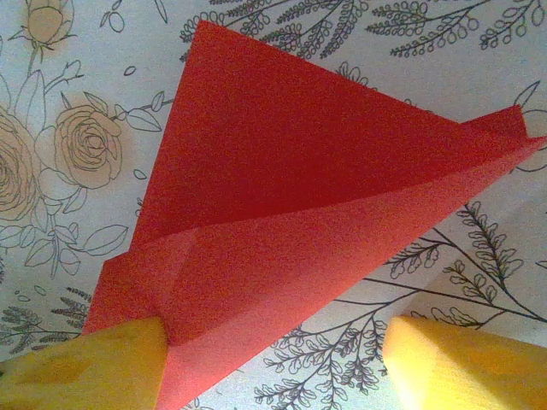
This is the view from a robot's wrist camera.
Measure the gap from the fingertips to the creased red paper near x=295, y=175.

about 0.044 meters

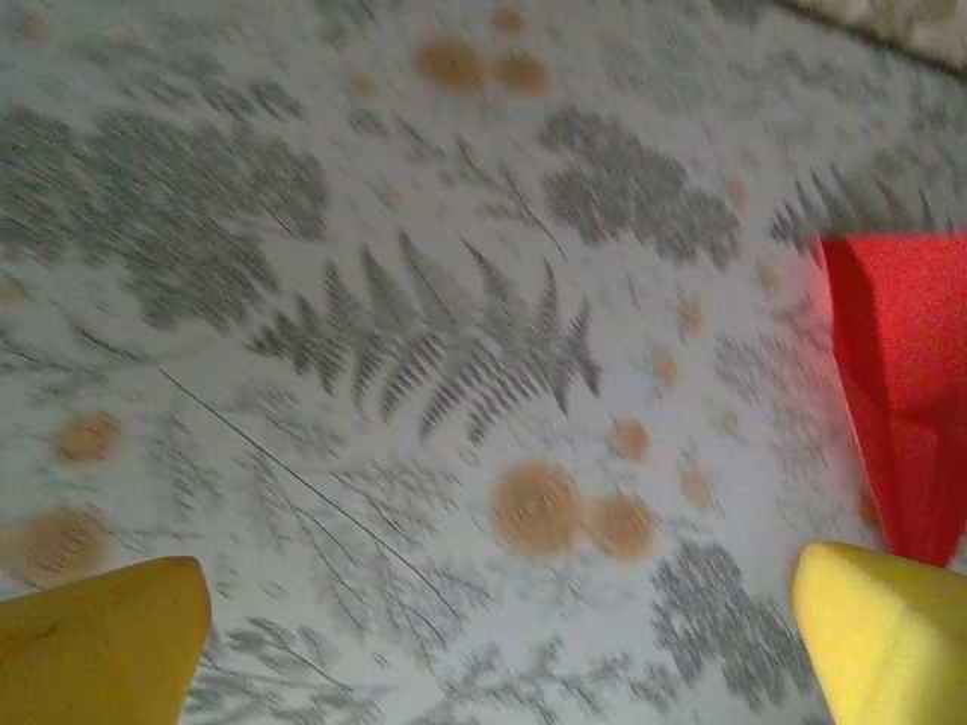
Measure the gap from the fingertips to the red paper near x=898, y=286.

about 0.323 meters

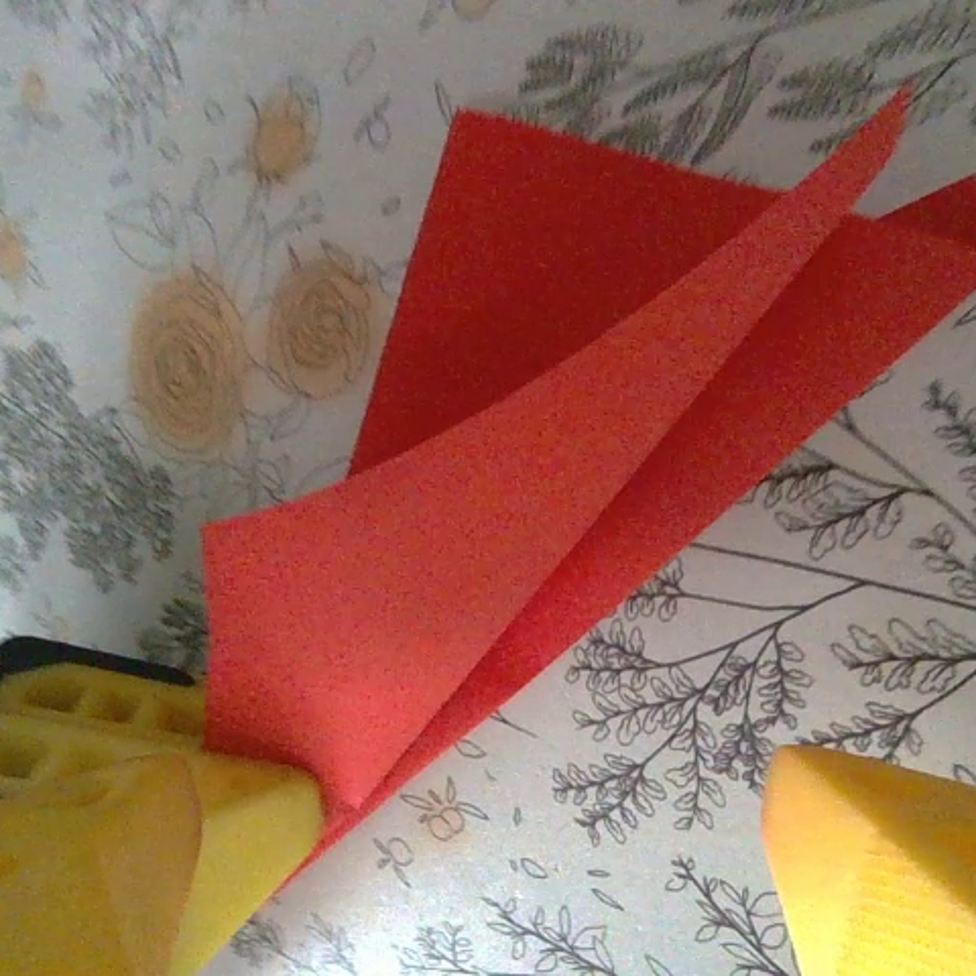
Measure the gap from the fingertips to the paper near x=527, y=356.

about 0.068 meters

